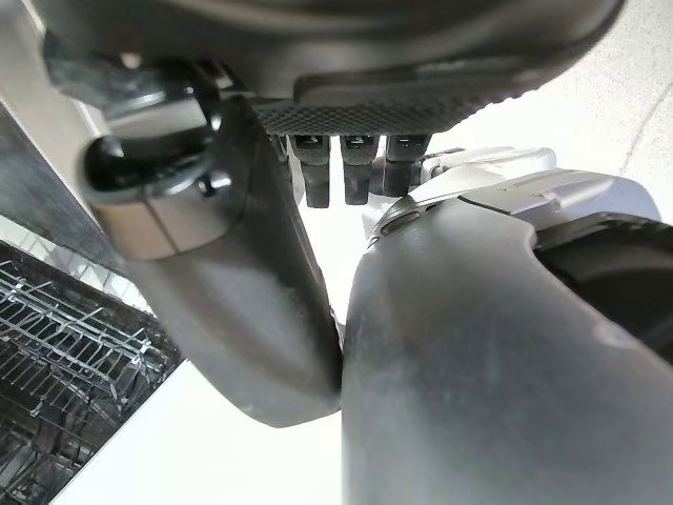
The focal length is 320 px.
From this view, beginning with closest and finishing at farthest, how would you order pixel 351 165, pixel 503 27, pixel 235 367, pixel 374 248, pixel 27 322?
pixel 503 27
pixel 235 367
pixel 374 248
pixel 351 165
pixel 27 322

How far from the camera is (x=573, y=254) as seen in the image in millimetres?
66

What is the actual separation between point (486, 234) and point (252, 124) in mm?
55

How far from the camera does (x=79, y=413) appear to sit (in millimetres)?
477

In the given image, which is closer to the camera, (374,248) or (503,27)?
(503,27)

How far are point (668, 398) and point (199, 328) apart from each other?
7.2 cm

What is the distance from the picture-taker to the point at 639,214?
0.09m

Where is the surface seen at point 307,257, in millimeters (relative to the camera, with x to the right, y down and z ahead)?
(-6, -1, 69)

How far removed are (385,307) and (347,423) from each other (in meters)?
0.03

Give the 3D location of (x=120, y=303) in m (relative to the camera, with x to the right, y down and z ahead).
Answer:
(-0.336, 0.062, 0.495)

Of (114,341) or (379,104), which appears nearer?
(379,104)

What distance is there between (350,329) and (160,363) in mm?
541

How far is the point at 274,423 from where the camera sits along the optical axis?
0.282 ft

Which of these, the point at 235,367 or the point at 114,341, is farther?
the point at 114,341

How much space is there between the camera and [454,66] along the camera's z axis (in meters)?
0.05

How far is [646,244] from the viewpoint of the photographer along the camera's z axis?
6.1 centimetres

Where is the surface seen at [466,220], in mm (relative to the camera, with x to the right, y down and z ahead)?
(35, -11, 84)

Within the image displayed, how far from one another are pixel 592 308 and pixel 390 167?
12.2 cm

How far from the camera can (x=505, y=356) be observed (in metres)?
0.05

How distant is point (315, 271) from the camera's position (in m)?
0.07

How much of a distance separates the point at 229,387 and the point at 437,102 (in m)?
0.08

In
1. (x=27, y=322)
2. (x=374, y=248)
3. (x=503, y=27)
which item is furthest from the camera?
(x=27, y=322)

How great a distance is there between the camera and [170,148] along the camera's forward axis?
49mm
